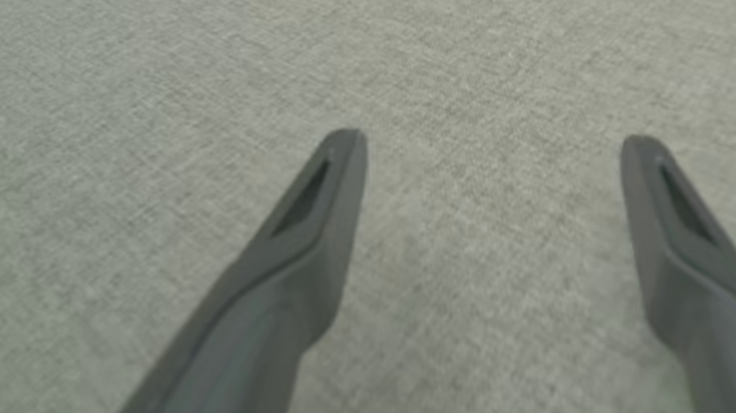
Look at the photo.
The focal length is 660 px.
What depth does the camera see the spot at pixel [684, 279] at? -> 7.7 centimetres
If you measured straight from the spot at pixel [675, 19] to the spot at pixel [509, 36] with a ruler, what would you get? -> 4.4 centimetres
Is the gap between the camera and the spot at pixel [675, 19] smaller than 10 centimetres? -> No
How far is the spot at pixel [229, 148] from where the picture was taken? -> 15.3 centimetres
